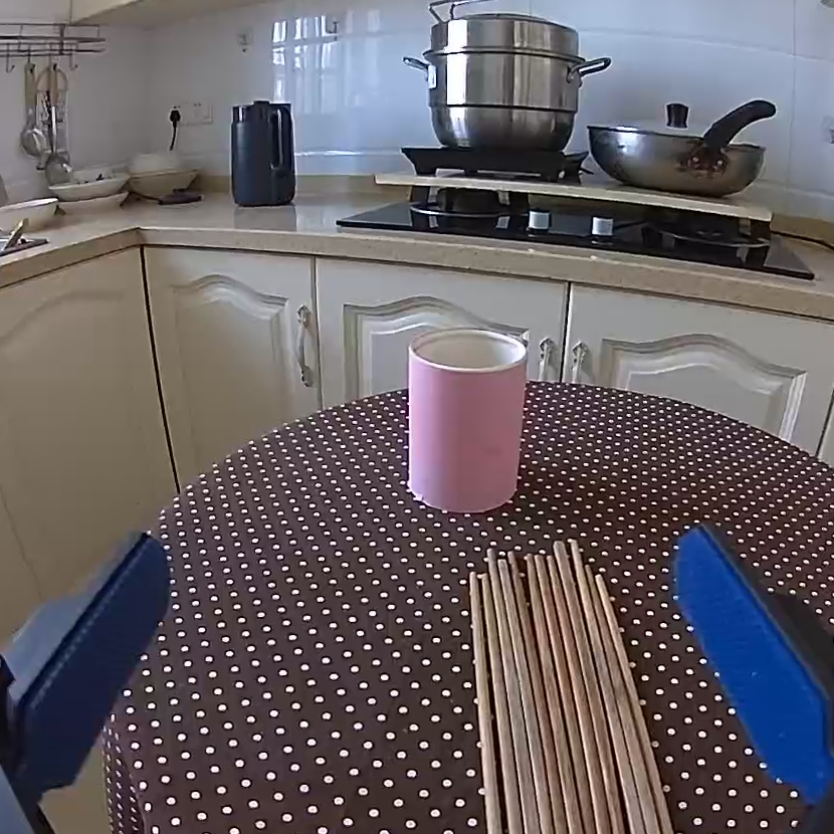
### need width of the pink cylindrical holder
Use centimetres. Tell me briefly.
Somewhere near 7.7 cm.

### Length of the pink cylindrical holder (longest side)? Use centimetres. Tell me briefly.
around 13.5 cm

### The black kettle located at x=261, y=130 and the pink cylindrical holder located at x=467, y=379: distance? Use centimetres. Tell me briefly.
I'd say 105.2 cm.

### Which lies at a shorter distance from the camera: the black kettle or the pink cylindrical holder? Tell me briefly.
The pink cylindrical holder is nearer the lens.

